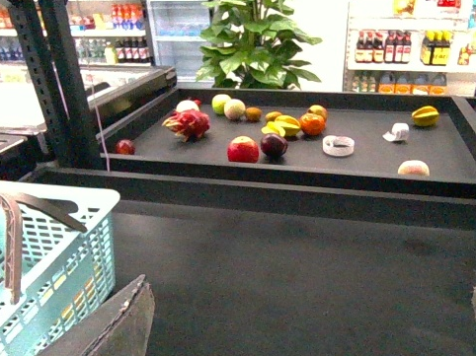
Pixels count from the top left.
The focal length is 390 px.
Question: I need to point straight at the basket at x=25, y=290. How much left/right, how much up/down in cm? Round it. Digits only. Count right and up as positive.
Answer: [-28, -23]

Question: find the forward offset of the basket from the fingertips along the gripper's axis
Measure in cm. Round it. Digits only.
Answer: 24

